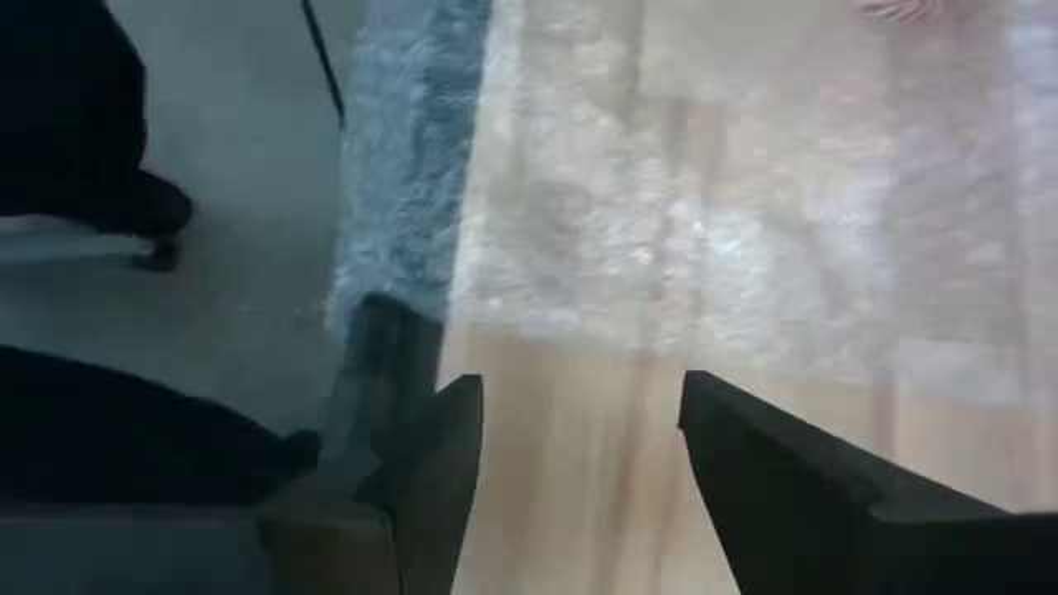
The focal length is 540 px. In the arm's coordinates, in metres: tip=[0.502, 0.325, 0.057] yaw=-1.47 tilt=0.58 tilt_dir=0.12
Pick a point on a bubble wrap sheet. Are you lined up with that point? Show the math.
Bubble wrap sheet: pixel (754, 187)
Spot straight below the gripper: (567, 400)
Offset right in the image ≈ 0.063 m
Offset up in the image ≈ 0.069 m
Image right, in the arm's axes = (cos(yaw), sin(yaw)) = (cos(-1.47), sin(-1.47)) = (0.101, -0.995)
Image up, in the arm's axes = (-sin(yaw), cos(yaw)) = (0.995, 0.101)
Move = offset right × image right + offset up × image up = 0.063 × (0.101, -0.995) + 0.069 × (0.995, 0.101) = (0.075, -0.056) m
Target = tip + move = (0.502, 0.325) + (0.075, -0.056) = (0.577, 0.269) m
Distance to move = √(0.075² + (-0.056)²) = 0.094 m
Lined up (within 0.02 m)? 0.094 ≥ 0.02, so no
